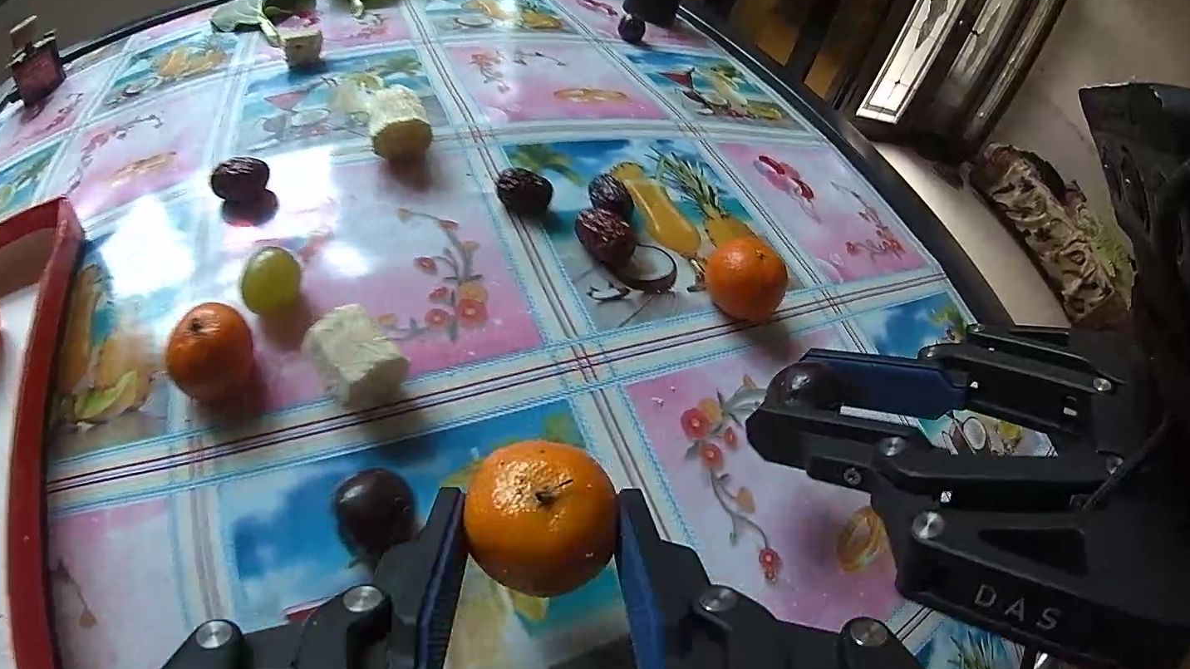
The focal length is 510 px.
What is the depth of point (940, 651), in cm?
13.8
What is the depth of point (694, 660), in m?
0.068
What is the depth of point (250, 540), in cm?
13.3
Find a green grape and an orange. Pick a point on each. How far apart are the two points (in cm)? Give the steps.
Green grape: at (271, 278), depth ≈ 16.4 cm
Orange: at (538, 511), depth ≈ 9.9 cm
Difference in the image plane ≈ 11.4 cm
Depth difference = 16.4 - 9.9 = 6.5 cm
Distance = √(difference in the image plane² + depth difference²) = √(11.4² + 6.5²) = 13.1 cm
